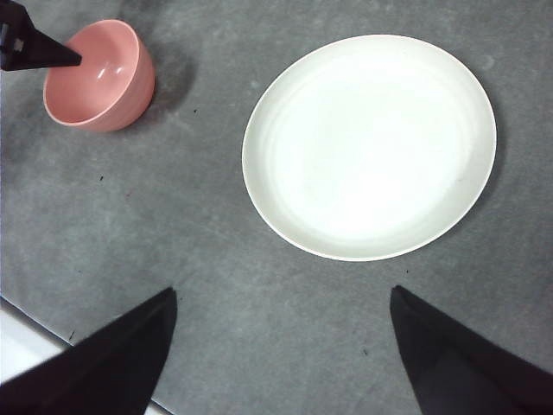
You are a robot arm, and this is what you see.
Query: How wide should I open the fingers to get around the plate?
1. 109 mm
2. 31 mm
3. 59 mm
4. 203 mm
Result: 4.
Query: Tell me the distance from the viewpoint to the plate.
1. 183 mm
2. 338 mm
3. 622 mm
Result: 2.
